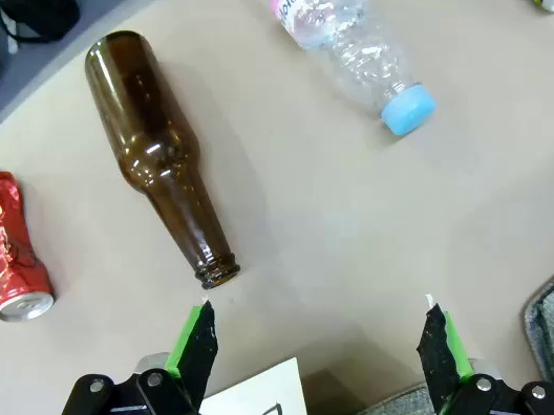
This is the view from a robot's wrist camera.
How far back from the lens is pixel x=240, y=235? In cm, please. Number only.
25.2
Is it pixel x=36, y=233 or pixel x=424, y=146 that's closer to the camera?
pixel x=424, y=146
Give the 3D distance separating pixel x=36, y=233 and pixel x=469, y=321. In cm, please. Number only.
34.6
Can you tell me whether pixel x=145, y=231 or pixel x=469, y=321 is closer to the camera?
pixel x=469, y=321
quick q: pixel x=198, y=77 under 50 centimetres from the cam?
Yep.
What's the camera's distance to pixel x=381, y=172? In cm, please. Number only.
24.0
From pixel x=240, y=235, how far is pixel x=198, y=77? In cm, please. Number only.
12.5
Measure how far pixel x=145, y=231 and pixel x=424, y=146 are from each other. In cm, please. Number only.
20.3
